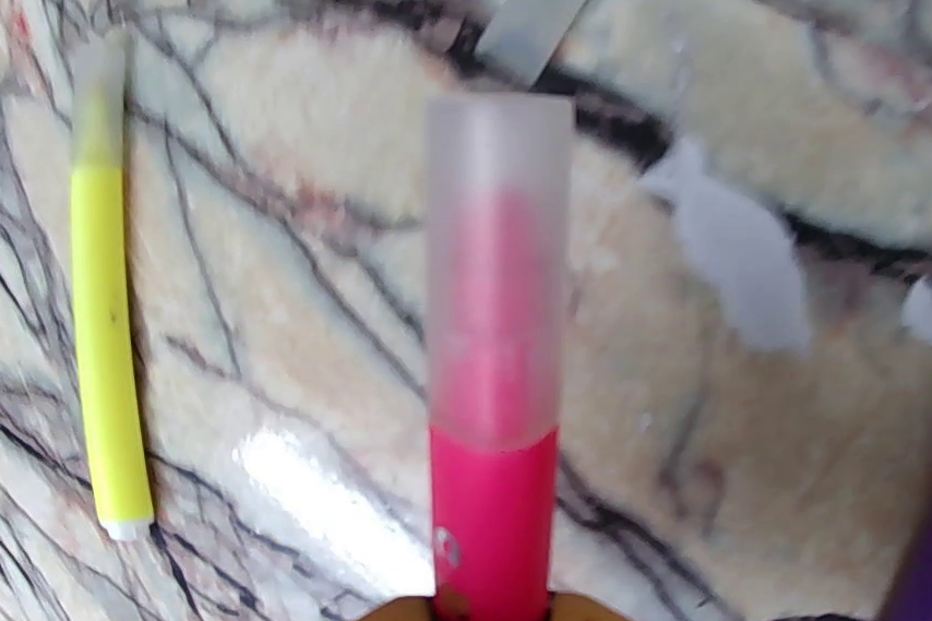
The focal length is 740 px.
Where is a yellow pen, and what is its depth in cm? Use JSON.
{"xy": [99, 67], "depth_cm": 18.5}
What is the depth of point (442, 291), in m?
0.072
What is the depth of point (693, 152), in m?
0.153
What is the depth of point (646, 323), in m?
0.150
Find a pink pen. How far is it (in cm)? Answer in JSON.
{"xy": [498, 153], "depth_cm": 6.8}
